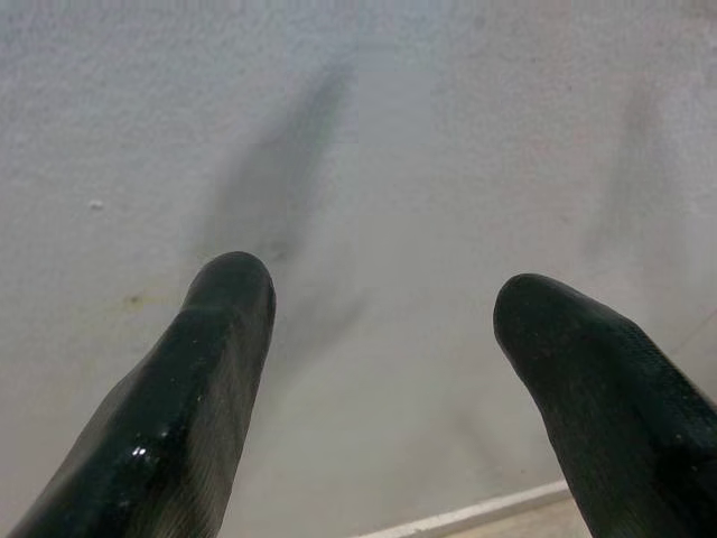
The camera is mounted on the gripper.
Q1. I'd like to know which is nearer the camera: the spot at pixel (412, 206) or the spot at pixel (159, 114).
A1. The spot at pixel (159, 114)

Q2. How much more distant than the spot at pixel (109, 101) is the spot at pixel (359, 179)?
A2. 0.061 m

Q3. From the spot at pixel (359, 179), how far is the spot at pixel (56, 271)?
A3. 0.155 m

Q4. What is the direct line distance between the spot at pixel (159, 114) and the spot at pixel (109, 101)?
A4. 0.018 m

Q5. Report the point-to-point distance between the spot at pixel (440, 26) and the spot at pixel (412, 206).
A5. 0.095 m

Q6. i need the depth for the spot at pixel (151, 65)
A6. 0.171 m

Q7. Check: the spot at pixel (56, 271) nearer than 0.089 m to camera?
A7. No

